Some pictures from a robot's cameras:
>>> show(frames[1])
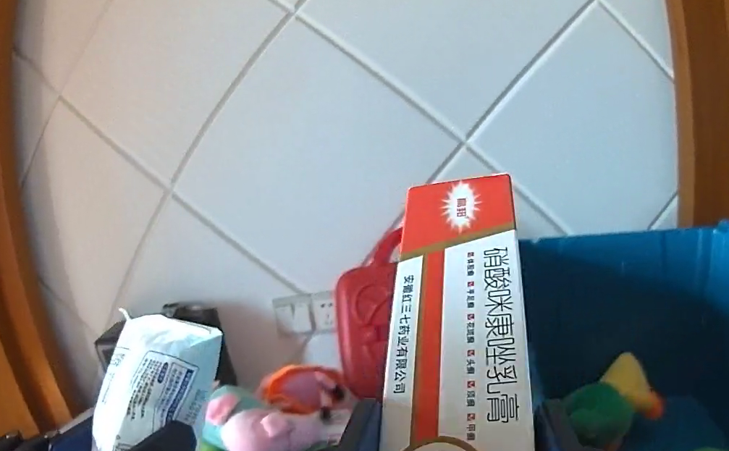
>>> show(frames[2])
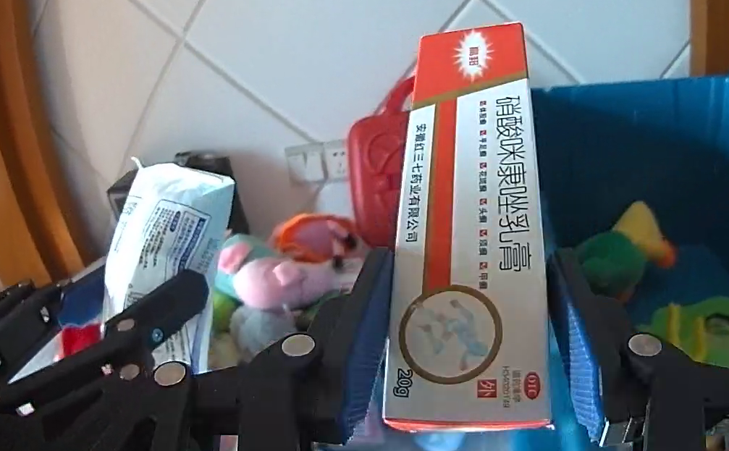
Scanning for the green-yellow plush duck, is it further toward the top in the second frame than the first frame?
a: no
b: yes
b
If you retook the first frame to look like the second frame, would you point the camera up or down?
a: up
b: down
b
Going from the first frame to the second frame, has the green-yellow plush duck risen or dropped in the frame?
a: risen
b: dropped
a
